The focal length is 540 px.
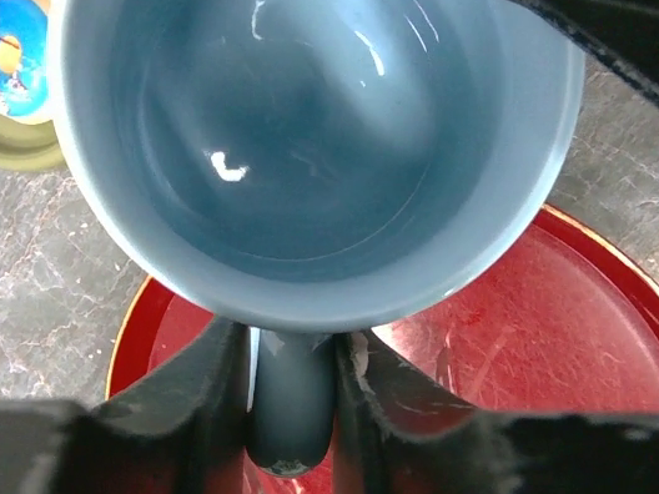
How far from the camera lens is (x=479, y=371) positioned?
0.861 feet

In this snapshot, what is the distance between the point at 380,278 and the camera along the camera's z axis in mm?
100

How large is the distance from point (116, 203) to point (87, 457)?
5.8 cm

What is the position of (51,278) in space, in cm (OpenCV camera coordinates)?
(-17.2, 2.0, 32.2)

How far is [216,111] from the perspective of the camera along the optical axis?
128 millimetres

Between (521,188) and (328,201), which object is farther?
(328,201)

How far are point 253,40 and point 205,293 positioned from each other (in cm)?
6.9

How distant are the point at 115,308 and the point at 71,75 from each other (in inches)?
9.93

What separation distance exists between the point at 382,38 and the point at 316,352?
7.5cm

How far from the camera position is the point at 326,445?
11.3 cm

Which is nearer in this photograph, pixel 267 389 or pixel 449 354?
pixel 267 389

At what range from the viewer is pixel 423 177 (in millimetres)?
129

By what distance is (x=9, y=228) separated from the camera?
12.78 inches

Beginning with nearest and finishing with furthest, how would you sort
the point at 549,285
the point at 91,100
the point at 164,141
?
the point at 91,100 → the point at 164,141 → the point at 549,285

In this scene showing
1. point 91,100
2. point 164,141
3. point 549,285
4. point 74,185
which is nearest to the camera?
point 91,100

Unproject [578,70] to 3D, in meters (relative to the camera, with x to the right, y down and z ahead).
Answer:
(0.041, -0.029, 0.092)

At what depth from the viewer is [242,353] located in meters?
0.111

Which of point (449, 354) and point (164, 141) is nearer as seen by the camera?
point (164, 141)

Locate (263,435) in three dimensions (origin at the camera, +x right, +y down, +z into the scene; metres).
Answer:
(-0.014, 0.038, 0.110)

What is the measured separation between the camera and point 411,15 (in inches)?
4.87

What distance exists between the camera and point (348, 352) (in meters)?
0.101

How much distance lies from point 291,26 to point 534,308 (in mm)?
180

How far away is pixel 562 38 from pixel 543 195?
27mm
